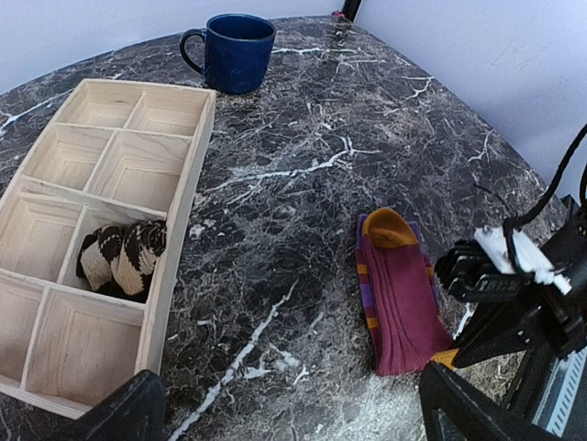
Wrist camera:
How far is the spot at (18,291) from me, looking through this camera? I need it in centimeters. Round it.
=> 19 cm
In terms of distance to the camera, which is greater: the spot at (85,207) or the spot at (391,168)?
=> The spot at (391,168)
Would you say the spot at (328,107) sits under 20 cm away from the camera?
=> No
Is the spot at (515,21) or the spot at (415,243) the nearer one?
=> The spot at (415,243)
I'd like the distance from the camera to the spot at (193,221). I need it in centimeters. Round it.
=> 28 cm
